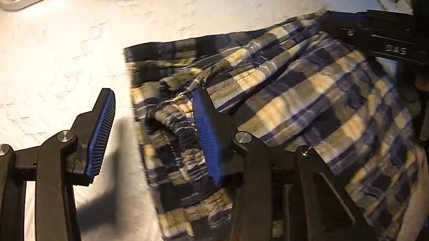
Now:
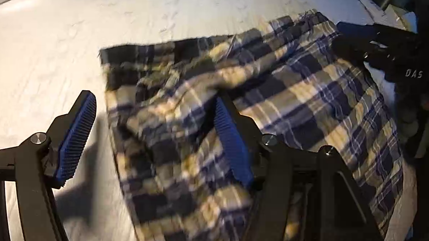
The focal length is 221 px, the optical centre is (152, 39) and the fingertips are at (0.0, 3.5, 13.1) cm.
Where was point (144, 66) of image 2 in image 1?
[167, 63]
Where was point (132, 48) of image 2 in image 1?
[155, 46]
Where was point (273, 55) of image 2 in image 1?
[287, 53]
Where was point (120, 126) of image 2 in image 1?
[148, 119]
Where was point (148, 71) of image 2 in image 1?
[171, 66]
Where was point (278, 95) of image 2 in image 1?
[300, 85]
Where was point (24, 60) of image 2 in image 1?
[50, 61]
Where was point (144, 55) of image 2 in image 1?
[166, 52]
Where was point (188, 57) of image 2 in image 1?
[208, 53]
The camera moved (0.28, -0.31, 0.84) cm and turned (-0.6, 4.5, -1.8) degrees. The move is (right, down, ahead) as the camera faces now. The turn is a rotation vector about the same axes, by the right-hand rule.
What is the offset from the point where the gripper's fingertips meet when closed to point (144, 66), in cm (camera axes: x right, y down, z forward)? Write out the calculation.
In image 1: (167, 63)
Lens distortion: small
Corrected for the turn = (167, 63) rotated by (0.6, -4.5, 1.8) degrees = (149, 61)
Parallax in x = 149 - 144 = 5 px, too small to triangulate
Depth ≈ 14.1 cm
Right of the camera = (x - centre x) · depth / focal length = (144 - 152) · 14.1 / 221 = -0.5 cm
Down from the camera = (y - centre y) · depth / focal length = (66 - 39) · 14.1 / 221 = 1.7 cm
Offset = (right, down, depth) - fingertips = (-0.5, 1.7, 14.1) - (0.0, 3.5, 13.1) = (-0.5, -1.8, 1.0) cm
Between the fingers? maybe
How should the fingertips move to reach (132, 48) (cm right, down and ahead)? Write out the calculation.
In image 1: (155, 46)
Lens distortion: small
Corrected for the turn = (155, 46) rotated by (0.6, -4.5, 1.8) degrees = (137, 44)
Parallax in x = 137 - 132 = 5 px, too small to triangulate
Depth ≈ 14.1 cm
Right of the camera = (x - centre x) · depth / focal length = (132 - 152) · 14.1 / 221 = -1.3 cm
Down from the camera = (y - centre y) · depth / focal length = (48 - 39) · 14.1 / 221 = 0.6 cm
Offset = (right, down, depth) - fingertips = (-1.3, 0.6, 14.1) - (0.0, 3.5, 13.1) = (-1.3, -2.9, 1.0) cm
Between the fingers? no
